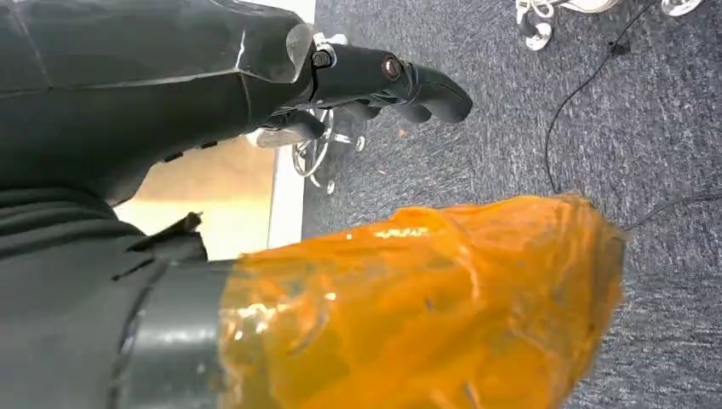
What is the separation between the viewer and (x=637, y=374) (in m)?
0.409

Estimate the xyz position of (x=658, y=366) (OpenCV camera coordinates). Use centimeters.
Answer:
(32.0, 17.6, 39.6)

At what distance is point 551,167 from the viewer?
0.511 metres

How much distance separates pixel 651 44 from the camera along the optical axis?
0.429 meters

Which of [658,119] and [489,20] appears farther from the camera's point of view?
[489,20]

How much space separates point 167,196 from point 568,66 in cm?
89.0

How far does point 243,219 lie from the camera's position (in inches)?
38.34

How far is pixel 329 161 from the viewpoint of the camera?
3.324 ft

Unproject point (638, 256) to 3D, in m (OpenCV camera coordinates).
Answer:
(0.316, 0.059, 0.421)

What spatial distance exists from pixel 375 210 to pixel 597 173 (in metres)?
0.447

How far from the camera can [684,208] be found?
15.36 inches

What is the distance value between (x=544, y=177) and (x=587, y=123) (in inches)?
3.43

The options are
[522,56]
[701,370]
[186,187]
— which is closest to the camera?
[701,370]

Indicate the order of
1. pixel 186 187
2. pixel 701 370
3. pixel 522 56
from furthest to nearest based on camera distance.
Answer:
pixel 186 187
pixel 522 56
pixel 701 370

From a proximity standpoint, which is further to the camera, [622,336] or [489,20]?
[489,20]

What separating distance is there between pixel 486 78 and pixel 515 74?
0.180 ft

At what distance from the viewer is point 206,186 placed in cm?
94.8

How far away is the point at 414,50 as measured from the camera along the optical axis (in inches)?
30.93

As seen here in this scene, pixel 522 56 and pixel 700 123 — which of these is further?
pixel 522 56

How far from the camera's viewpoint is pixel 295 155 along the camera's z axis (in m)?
1.027

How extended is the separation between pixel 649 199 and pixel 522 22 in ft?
1.053

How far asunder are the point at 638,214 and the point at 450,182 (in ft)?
0.941

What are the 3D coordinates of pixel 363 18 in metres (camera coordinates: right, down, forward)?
(-0.012, -0.521, 1.005)
